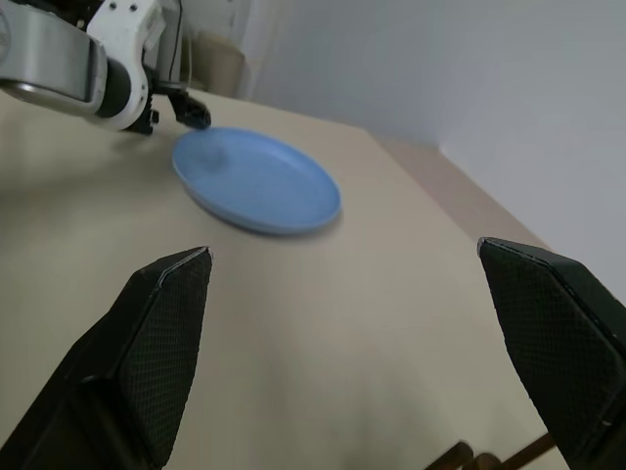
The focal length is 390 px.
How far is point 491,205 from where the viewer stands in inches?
27.16

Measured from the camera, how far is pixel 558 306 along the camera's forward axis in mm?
70

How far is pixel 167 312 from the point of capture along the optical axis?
72 mm

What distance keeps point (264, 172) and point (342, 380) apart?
28.2 cm

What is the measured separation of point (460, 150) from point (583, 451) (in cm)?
75.6

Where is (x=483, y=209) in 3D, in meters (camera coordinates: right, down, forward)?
(0.303, -0.045, 0.663)

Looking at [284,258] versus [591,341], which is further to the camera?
[284,258]

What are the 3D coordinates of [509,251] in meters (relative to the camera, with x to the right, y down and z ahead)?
(0.045, 0.004, 0.086)

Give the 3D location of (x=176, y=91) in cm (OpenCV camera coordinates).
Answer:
(-13.1, -14.3, 38.2)

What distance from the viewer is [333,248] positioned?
1.341ft

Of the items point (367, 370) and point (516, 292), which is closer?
point (516, 292)

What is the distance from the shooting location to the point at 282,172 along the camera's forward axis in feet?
1.62

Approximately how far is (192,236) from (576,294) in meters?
0.32

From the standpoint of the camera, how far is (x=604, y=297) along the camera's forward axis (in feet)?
0.22

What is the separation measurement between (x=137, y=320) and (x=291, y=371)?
225 mm

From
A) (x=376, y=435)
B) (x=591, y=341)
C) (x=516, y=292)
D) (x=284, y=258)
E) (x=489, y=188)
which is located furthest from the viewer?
(x=489, y=188)

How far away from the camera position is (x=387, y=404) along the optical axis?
0.28m

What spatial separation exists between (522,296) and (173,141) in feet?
1.49

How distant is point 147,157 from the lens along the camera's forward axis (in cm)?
41.5

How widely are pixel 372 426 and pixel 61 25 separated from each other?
33.0 cm

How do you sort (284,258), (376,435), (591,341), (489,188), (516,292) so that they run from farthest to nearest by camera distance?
(489,188) → (284,258) → (376,435) → (516,292) → (591,341)

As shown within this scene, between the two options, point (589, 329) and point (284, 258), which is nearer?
point (589, 329)

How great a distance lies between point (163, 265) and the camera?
0.260ft
